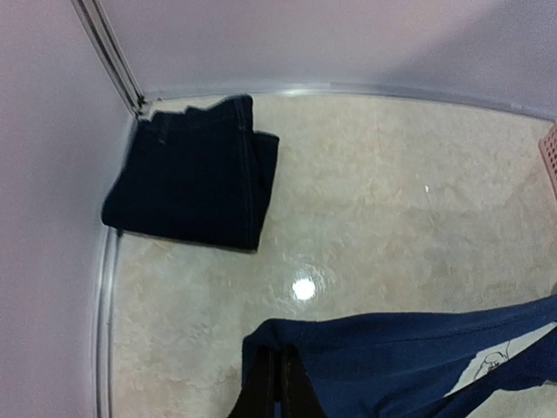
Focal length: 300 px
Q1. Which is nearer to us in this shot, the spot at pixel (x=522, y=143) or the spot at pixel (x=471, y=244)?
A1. the spot at pixel (x=471, y=244)

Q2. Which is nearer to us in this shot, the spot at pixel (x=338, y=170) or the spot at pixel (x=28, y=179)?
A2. the spot at pixel (x=28, y=179)

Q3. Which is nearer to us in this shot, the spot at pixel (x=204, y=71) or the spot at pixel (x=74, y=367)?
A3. the spot at pixel (x=74, y=367)

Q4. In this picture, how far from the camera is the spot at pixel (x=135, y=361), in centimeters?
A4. 34.3 cm

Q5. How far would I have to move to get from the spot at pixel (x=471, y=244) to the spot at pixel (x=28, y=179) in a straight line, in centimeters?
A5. 64.7 cm

